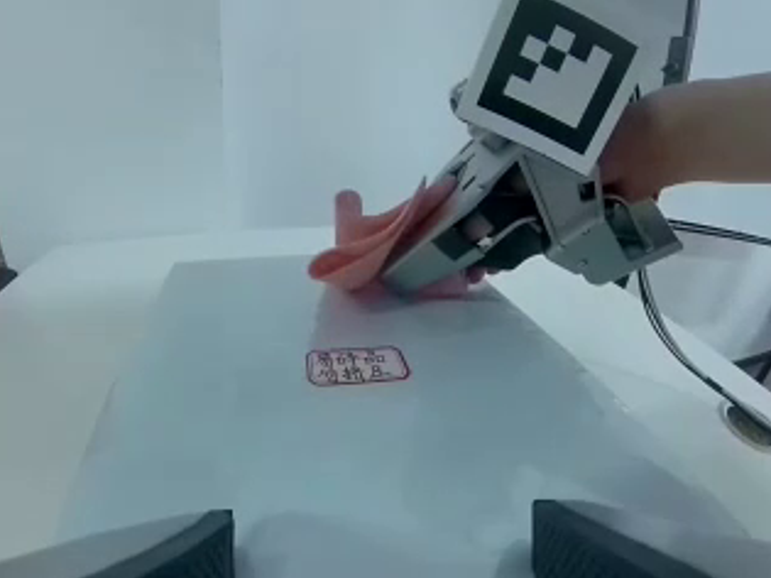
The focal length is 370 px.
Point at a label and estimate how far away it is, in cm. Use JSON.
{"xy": [343, 366], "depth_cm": 14.1}
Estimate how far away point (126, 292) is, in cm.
34.9
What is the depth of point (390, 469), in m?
0.112
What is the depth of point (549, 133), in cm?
13.3
